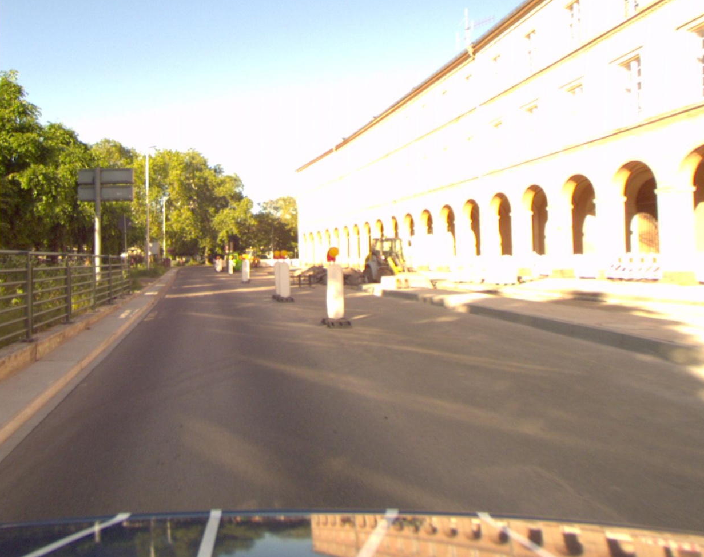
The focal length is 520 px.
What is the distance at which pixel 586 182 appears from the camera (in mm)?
27677

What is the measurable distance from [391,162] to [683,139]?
1074 inches

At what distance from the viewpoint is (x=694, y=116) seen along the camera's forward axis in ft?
67.1

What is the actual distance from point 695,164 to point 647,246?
7521 mm

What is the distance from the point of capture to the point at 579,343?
9.25 metres

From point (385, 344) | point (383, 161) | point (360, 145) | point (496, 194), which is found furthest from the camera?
point (360, 145)

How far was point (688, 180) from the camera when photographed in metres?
21.4

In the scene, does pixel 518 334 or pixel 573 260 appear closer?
pixel 518 334

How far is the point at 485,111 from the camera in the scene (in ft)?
108

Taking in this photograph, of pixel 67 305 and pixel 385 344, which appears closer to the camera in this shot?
pixel 385 344

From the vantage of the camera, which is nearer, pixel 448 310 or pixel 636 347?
pixel 636 347

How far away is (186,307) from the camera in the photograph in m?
14.8

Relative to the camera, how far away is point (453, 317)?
1267cm

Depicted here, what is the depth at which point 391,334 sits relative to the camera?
10.1 meters

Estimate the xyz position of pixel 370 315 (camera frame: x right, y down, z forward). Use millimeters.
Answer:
(207, 876, 12964)

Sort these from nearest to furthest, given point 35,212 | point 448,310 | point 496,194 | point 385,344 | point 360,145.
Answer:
point 385,344
point 448,310
point 35,212
point 496,194
point 360,145

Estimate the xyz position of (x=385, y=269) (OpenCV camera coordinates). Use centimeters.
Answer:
(109, -42, 2447)

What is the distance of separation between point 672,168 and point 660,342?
1485 centimetres

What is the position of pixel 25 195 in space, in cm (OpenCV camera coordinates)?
(-1584, -395, 2196)

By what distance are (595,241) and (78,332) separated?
27.4 metres

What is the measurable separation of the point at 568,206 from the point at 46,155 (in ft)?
81.8

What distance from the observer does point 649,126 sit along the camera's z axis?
22111 millimetres

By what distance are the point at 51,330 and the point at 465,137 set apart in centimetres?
3168
